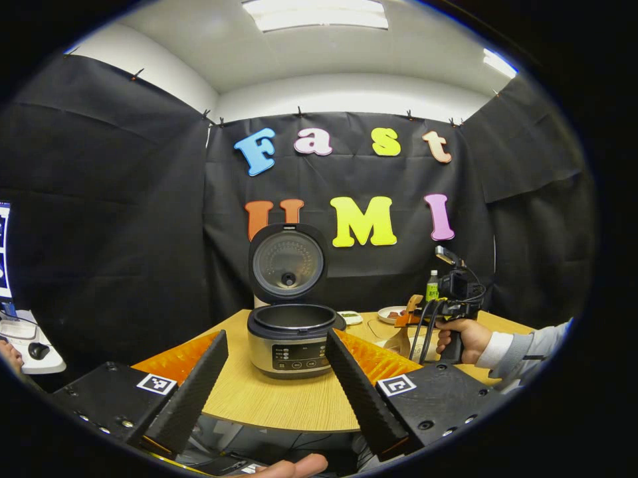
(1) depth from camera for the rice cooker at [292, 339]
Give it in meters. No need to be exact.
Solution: 0.35 m.
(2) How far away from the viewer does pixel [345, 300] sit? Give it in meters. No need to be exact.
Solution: 1.03 m.
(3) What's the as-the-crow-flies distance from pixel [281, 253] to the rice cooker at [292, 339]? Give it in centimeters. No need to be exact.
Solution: 27 cm.
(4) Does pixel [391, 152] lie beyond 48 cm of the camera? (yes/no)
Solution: Yes.
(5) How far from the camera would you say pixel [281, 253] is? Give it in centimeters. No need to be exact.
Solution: 56 cm.
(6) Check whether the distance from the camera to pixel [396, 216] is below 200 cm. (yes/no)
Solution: Yes.
